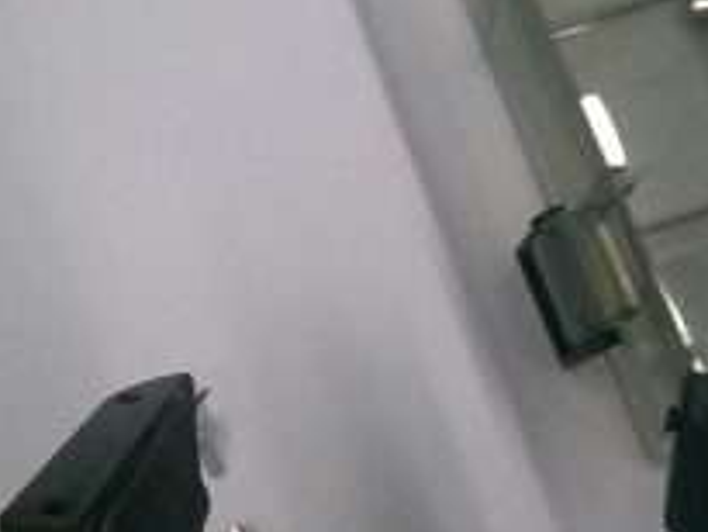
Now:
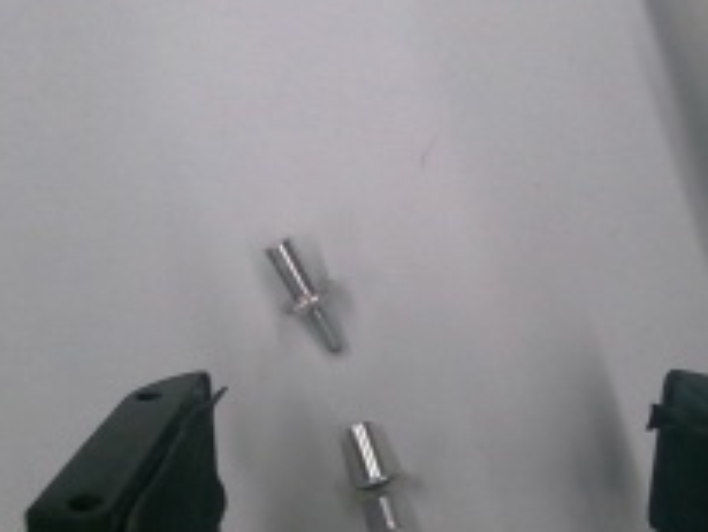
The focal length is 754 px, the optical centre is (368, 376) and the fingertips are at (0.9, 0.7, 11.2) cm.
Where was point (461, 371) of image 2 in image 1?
[312, 486]
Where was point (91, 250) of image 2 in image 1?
[25, 402]
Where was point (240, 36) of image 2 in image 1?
[140, 241]
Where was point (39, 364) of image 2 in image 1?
out of view
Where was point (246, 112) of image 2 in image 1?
[146, 296]
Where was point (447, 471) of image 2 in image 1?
out of view
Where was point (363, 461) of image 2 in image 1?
out of view
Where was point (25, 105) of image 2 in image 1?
out of view
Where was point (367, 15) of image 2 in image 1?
[235, 225]
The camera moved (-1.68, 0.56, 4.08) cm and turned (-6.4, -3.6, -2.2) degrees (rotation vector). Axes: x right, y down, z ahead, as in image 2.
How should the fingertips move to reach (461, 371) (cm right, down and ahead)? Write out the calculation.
In image 1: (312, 486)
Lens distortion: small
With the camera's turn undone = (312, 486) rotated by (6.4, 3.6, 2.2) degrees = (357, 400)
Disparity in x = 357 - 461 = -104 px
Pixels from centre = 357 - 368 = -11 px
Depth = (focal length * move right - pixels from centre * move ahead) / disparity = (754 * (-1.68) - (-11) * 4.08) / (-104) = (-1266.72 - (-44.88)) / (-104) = -1221.84 / (-104) = 11.7 cm
Right of the camera = (x - centre x) * depth / focal length = (461 - 368) * 11.7 / 754 = 1.4 cm
Down from the camera = (y - centre y) * depth / focal length = (371 - 376) * 11.7 / 754 = -0.1 cm
From the fingertips = (right, down, depth) - fingertips = (1.4, -0.1, 11.7) - (0.9, 0.7, 11.2) = (0.5, -0.8, 0.5) cm
Between the fingers? maybe
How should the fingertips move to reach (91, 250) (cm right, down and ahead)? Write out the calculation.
In image 1: (25, 402)
Lens distortion: small
With the camera's turn undone = (25, 402) rotated by (6.4, 3.6, 2.2) degrees = (81, 306)
Disparity in y = 306 - 250 = 56 px
Pixels from centre = 306 - 376 = -70 px
Depth = (focal length * move down - pixels from centre * move ahead) / disparity = (754 * 0.56 - (-70) * 4.08) / 56 = (422.24 - (-285.6)) / 56 = 707.84 / 56 = 12.6 cm
Right of the camera = (x - centre x) * depth / focal length = (91 - 368) * 12.6 / 754 = -4.6 cm
Down from the camera = (y - centre y) * depth / focal length = (250 - 376) * 12.6 / 754 = -2.1 cm
From the fingertips = (right, down, depth) - fingertips = (-4.6, -2.1, 12.6) - (0.9, 0.7, 11.2) = (-5.5, -2.8, 1.4) cm
Between the fingers? no
